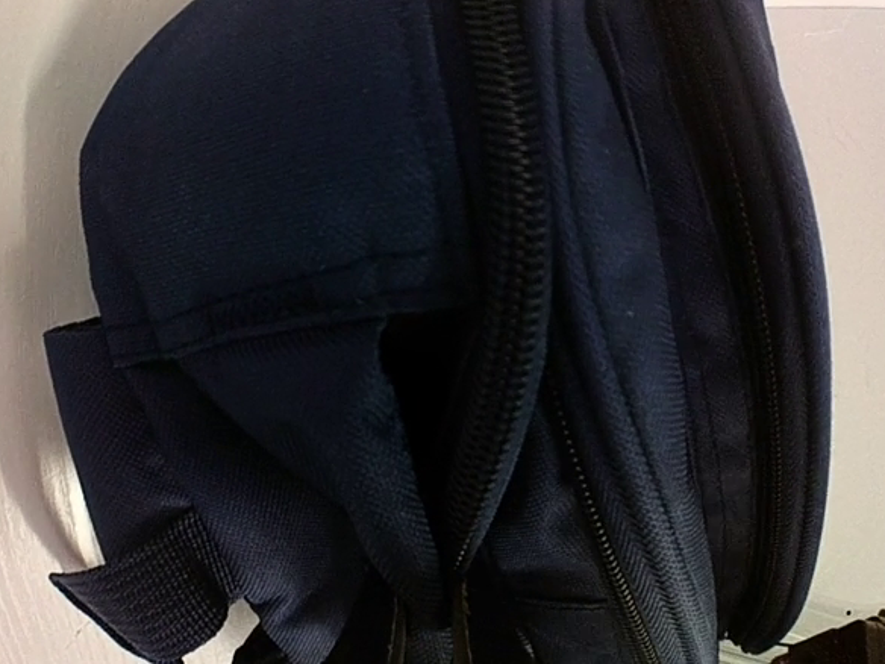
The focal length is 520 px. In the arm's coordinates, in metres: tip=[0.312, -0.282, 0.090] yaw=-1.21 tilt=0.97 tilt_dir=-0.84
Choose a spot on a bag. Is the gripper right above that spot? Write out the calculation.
Bag: pixel (449, 375)
Going straight down, the gripper lands at: (435, 552)
Gap right in the picture ≈ -0.009 m (measured parallel to the ground, though from here the point appears right of the landing spot)
Gap up in the picture ≈ 0.042 m
Picture right, in the arm's axes = (cos(yaw), sin(yaw)) = (cos(-1.21), sin(-1.21)) = (0.353, -0.936)
Picture up, in the arm's axes = (-sin(yaw), cos(yaw)) = (0.936, 0.353)
Move = gap right × picture right + gap up × picture up = -0.009 × (0.353, -0.936) + 0.042 × (0.936, 0.353) = (0.036, 0.023) m
Goal = tip + move = (0.312, -0.282) + (0.036, 0.023) = (0.348, -0.259) m
Length of the move = √(0.036² + 0.023²) = 0.043 m
Lined up (within 0.02 m)? 0.043 ≥ 0.02, so no
